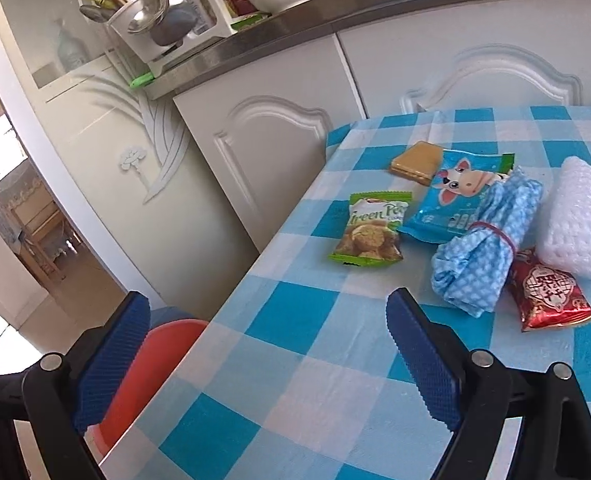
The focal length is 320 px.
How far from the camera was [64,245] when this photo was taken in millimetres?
2206

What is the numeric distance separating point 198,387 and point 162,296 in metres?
0.567

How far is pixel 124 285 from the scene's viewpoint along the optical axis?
60.9 cm

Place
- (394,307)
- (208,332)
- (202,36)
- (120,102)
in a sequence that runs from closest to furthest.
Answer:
(394,307)
(208,332)
(202,36)
(120,102)

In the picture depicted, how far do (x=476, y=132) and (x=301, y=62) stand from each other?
0.280 meters

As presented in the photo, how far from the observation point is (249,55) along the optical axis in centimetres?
46.0

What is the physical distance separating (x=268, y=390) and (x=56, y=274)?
2.671m

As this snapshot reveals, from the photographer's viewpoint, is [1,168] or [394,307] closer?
[394,307]

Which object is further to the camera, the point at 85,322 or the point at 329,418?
the point at 85,322

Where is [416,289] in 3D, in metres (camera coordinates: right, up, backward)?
(0.083, -0.035, -0.208)

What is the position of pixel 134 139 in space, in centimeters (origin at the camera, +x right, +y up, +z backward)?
(-36.6, 22.4, -63.4)

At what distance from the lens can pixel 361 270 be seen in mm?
241

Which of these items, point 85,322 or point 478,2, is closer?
point 478,2

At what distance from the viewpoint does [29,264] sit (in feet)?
6.028

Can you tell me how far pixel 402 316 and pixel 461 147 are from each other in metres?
0.282

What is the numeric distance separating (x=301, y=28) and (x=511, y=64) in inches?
11.73

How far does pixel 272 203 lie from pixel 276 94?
26.3 centimetres

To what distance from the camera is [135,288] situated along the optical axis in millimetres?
631

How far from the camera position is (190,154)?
29.89 inches

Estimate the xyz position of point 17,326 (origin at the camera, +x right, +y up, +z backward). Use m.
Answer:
(-2.100, -0.746, -1.697)

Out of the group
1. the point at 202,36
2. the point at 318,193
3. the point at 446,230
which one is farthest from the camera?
the point at 202,36

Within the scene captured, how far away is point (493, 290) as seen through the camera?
149mm

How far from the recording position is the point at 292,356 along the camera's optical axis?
205mm
